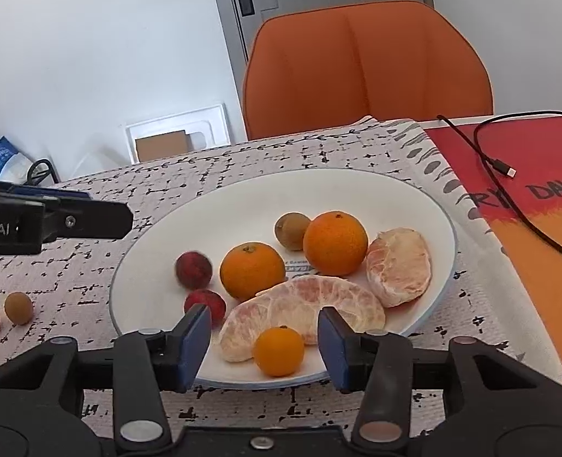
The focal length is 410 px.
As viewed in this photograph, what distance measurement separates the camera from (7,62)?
1524mm

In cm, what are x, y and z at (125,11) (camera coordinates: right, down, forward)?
(-65.1, -91.4, 145.5)

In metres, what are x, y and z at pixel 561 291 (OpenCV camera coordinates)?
(0.175, 0.040, 0.208)

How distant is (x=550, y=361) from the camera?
15.7cm

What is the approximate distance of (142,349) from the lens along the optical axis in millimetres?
84

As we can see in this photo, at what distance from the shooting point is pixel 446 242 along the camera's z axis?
0.209 m

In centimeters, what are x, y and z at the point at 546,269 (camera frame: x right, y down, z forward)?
(17.6, 2.8, 22.7)

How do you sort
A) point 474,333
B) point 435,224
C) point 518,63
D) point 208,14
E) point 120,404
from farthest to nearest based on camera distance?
point 208,14 → point 518,63 → point 435,224 → point 474,333 → point 120,404

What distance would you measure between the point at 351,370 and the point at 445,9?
1.643 metres

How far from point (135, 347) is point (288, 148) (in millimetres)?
411

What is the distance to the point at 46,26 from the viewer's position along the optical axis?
1.456 m

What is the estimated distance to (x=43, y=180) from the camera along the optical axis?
1.764 meters

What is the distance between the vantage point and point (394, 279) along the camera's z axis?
0.201 m

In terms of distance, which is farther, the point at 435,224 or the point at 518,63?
the point at 518,63

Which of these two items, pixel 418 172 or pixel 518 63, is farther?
pixel 518 63

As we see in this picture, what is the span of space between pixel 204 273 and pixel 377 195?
129 mm

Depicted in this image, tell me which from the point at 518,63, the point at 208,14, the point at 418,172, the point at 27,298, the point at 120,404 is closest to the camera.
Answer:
the point at 120,404

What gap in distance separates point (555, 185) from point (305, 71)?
509mm

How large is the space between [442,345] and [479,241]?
0.086 m

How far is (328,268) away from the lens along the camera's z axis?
23.9 centimetres

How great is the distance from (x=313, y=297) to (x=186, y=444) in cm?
16.2

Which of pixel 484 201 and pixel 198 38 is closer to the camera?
pixel 484 201

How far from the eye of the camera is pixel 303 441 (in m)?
0.056
